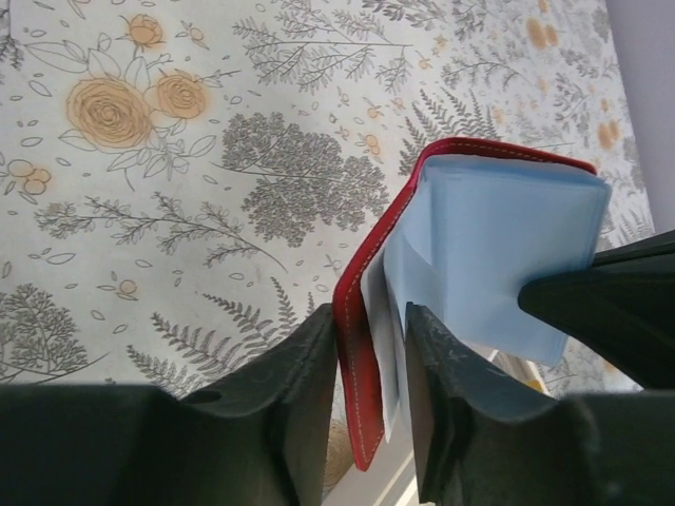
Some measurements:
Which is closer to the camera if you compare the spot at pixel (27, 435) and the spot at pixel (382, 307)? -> the spot at pixel (27, 435)
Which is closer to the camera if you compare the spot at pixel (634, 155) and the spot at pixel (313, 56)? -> the spot at pixel (313, 56)
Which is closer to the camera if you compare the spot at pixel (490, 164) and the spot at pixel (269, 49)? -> the spot at pixel (490, 164)
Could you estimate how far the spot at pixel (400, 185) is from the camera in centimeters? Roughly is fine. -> about 36 cm
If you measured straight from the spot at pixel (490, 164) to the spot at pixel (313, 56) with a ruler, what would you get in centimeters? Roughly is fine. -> about 22 cm
